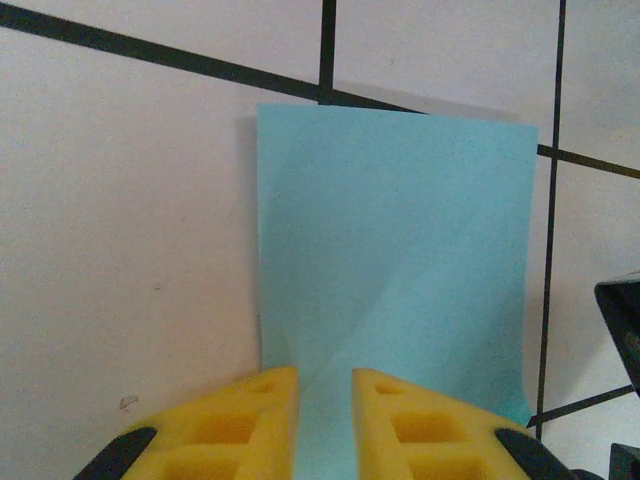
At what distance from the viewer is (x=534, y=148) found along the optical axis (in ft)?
0.451

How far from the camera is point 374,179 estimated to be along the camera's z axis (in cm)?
10.5

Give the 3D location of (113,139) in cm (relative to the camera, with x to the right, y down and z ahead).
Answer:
(-3.9, -1.9, 7.4)

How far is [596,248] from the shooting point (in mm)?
164

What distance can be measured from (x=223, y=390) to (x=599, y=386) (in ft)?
0.564

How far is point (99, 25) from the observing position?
0.237 ft

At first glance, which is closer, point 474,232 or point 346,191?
point 346,191

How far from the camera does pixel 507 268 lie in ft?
0.439

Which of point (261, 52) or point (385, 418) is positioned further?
point (261, 52)

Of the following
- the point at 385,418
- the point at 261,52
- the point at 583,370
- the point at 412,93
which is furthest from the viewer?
the point at 583,370

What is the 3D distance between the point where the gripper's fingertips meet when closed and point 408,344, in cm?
3.1

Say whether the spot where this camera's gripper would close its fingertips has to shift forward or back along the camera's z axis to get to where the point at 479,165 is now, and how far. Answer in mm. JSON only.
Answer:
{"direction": "forward", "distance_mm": 31}

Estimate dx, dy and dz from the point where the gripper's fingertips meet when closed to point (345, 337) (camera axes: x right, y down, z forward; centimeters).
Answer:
(0.6, -1.0, 0.8)

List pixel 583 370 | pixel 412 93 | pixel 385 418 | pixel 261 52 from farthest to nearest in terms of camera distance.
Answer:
pixel 583 370 > pixel 412 93 > pixel 261 52 > pixel 385 418

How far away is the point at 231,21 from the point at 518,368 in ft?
0.462

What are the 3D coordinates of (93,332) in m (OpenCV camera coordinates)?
(-0.042, 0.017, 0.074)

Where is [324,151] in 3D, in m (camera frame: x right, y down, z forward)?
(0.002, -0.022, 0.097)

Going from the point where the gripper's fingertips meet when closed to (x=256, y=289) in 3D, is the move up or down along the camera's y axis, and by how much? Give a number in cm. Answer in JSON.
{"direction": "up", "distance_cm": 2.4}

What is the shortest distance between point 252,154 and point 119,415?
0.060m

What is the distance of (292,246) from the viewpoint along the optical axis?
9.3 centimetres

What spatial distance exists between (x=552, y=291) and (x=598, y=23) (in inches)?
4.31

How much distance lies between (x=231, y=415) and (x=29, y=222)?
4.9 centimetres

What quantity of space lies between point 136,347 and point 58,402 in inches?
0.61

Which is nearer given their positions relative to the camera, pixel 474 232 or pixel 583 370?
pixel 474 232

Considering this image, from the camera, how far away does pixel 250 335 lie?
89 millimetres

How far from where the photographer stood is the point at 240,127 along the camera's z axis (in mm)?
86

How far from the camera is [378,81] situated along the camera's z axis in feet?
0.342
